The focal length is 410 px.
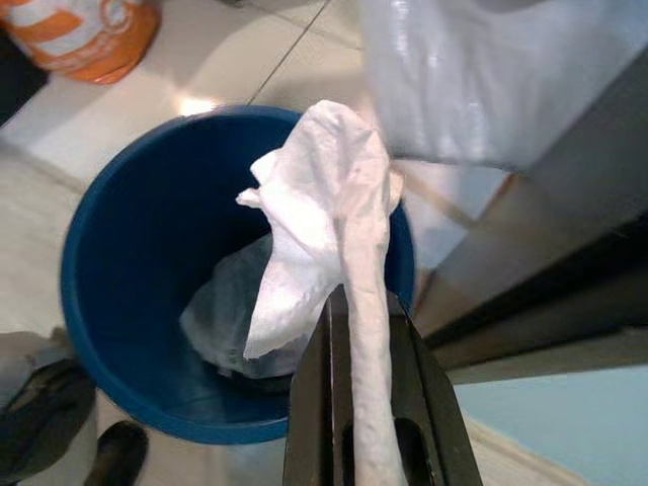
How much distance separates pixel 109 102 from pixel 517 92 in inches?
27.80

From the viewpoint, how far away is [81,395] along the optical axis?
1.009 feet

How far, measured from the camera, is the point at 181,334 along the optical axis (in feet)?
1.752

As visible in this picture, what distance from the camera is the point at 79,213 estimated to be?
34.2 centimetres

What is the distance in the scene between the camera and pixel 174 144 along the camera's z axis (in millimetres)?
390

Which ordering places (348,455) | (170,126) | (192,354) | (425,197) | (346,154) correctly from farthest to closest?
(425,197) > (192,354) > (170,126) > (346,154) > (348,455)

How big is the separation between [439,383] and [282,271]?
0.084m

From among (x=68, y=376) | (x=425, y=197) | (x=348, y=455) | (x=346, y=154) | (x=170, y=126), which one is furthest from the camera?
(x=425, y=197)

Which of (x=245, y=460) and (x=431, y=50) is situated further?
(x=245, y=460)

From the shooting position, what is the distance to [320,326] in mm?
84

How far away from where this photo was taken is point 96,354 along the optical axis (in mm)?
316

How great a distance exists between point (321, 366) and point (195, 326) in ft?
1.721

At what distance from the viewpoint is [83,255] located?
0.341 meters

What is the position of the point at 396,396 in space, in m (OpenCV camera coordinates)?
(0.012, 0.027, 0.069)

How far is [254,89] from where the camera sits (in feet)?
2.618

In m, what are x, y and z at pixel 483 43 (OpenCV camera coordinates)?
(0.148, -0.181, 0.380)

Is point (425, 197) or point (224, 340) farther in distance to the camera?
point (425, 197)

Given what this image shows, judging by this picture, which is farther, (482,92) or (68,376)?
(482,92)

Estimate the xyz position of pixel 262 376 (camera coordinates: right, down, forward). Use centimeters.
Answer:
(-7.6, 17.2, 51.6)

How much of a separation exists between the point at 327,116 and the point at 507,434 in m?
0.523

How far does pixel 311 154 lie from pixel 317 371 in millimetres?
71

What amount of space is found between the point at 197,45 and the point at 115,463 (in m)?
0.745

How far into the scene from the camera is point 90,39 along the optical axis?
0.690 meters
